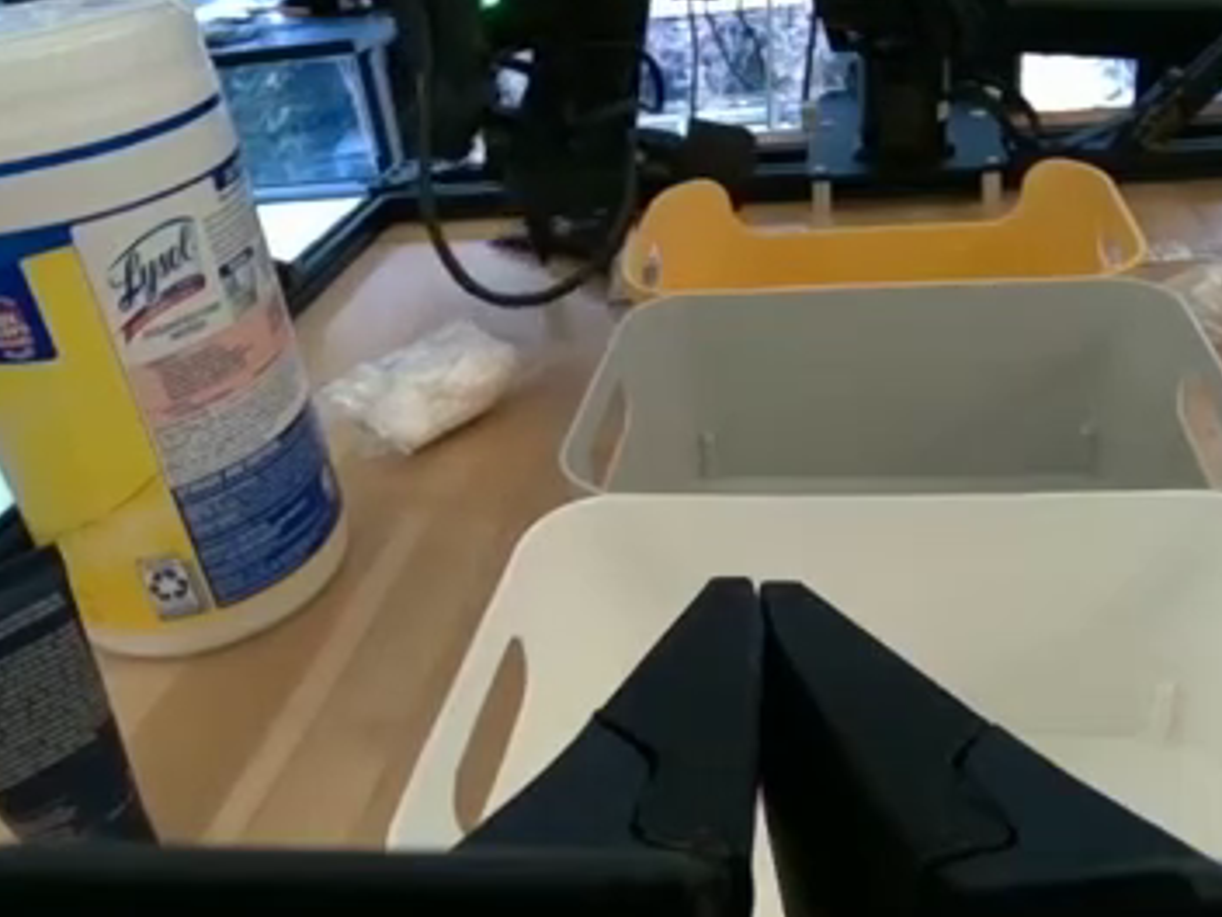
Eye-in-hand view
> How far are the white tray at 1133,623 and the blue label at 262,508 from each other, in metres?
Roughly 0.282 m
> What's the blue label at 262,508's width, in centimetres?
Roughly 5.7 cm
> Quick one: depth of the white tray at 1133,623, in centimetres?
Roughly 28.9 cm
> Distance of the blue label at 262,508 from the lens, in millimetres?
Roughly 394 mm
